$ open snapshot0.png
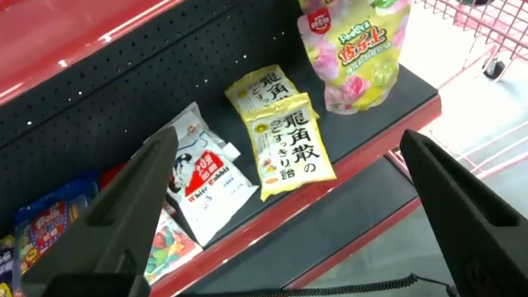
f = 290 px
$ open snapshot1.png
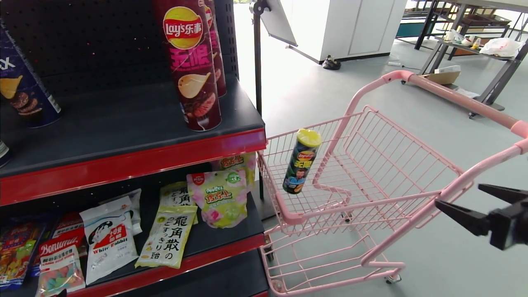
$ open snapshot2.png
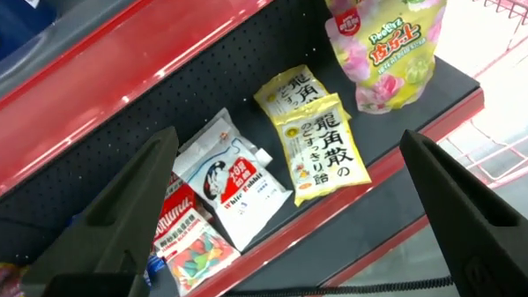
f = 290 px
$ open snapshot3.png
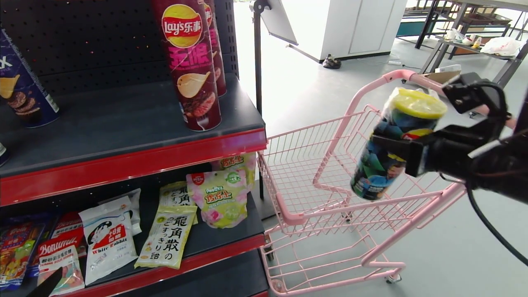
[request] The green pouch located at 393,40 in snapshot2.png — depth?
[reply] The image puts the green pouch located at 393,40 in snapshot2.png at a depth of 43 cm.
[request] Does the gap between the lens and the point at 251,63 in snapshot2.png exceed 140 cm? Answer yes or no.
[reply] No
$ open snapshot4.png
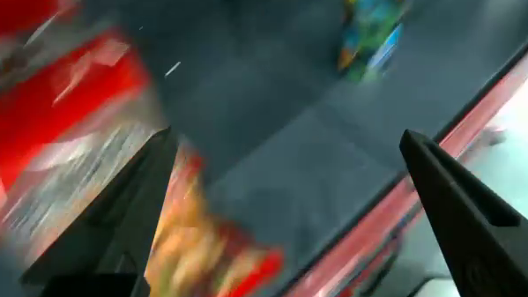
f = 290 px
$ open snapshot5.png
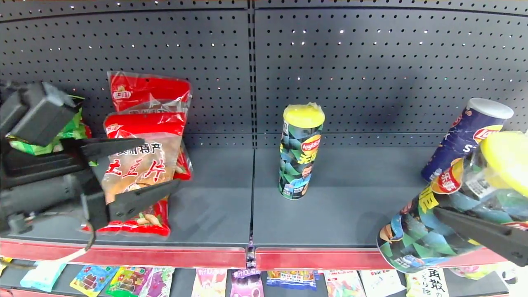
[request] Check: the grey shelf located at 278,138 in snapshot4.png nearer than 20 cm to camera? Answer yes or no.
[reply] No
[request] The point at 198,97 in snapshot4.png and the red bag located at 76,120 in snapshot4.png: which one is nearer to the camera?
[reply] Depth-wise, of the point at 198,97 in snapshot4.png and the red bag located at 76,120 in snapshot4.png, the nearer is the red bag located at 76,120 in snapshot4.png.
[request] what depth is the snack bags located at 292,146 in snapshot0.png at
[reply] Looking through the camera, the snack bags located at 292,146 in snapshot0.png is about 52 cm away.
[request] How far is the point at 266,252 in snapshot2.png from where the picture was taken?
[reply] The z-distance from the camera to the point at 266,252 in snapshot2.png is 51 cm.
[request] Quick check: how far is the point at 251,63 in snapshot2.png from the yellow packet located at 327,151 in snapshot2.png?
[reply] From the point at 251,63 in snapshot2.png to the yellow packet located at 327,151 in snapshot2.png it is 25 cm.
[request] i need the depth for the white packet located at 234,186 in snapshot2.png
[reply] The depth at the white packet located at 234,186 in snapshot2.png is 53 cm.
